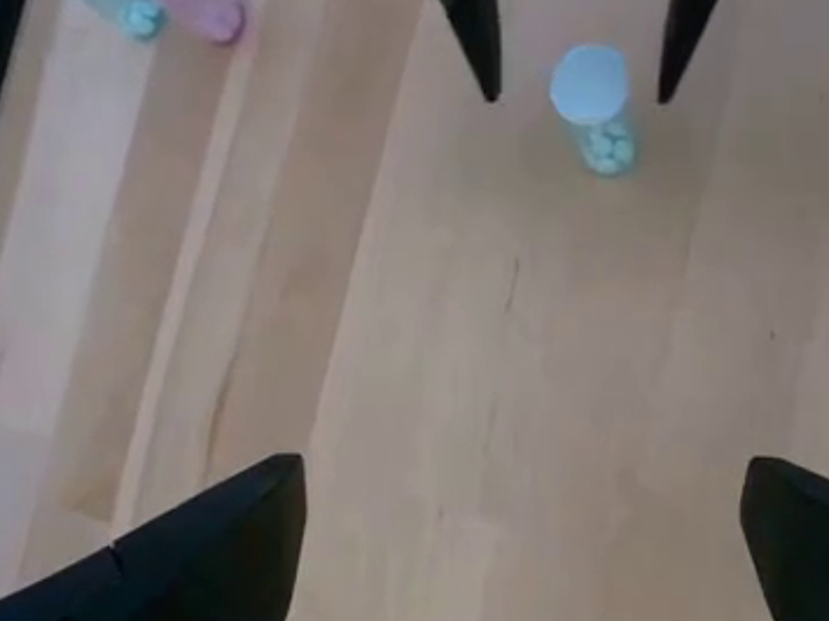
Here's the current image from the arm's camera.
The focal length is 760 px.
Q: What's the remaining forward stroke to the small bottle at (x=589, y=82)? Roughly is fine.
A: Roughly 18 centimetres ahead of the tips.
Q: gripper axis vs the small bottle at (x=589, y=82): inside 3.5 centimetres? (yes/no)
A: No.
